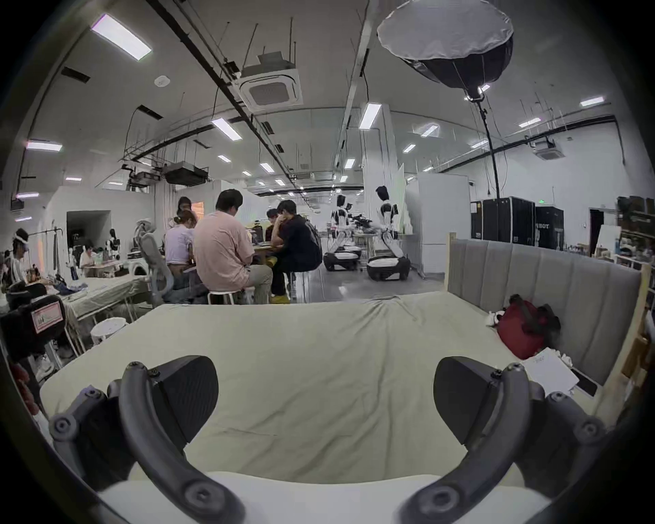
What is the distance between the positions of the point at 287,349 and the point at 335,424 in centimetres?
32.8

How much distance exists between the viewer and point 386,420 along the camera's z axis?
32.8 cm

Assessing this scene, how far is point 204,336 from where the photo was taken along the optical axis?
2.188ft

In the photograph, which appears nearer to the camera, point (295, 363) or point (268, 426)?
point (268, 426)

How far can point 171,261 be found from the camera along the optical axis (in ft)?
4.862

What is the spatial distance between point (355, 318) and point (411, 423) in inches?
20.42

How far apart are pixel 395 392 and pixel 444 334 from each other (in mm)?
337

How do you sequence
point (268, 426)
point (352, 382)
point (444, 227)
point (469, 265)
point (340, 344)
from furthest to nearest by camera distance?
1. point (444, 227)
2. point (469, 265)
3. point (340, 344)
4. point (352, 382)
5. point (268, 426)

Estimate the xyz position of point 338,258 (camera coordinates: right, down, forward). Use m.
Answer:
(0.209, -0.081, 3.535)

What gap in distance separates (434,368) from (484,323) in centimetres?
37.1

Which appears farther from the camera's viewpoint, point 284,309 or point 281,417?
point 284,309

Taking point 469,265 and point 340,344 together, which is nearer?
point 340,344

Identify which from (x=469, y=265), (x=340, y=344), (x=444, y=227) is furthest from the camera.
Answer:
(x=444, y=227)

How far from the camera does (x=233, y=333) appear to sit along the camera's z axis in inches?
27.88

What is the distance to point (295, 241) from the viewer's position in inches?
76.65

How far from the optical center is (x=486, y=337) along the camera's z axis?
1.711 ft

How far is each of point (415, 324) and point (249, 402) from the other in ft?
2.129

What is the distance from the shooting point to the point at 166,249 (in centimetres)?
148.7

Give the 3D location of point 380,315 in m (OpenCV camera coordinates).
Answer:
(0.233, 0.233, 0.808)

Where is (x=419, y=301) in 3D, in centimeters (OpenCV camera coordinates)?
(46.5, 19.6, 90.4)

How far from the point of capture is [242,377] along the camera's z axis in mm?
477

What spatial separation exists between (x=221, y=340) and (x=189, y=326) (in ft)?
0.806

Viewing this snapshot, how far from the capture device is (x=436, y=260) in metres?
2.780
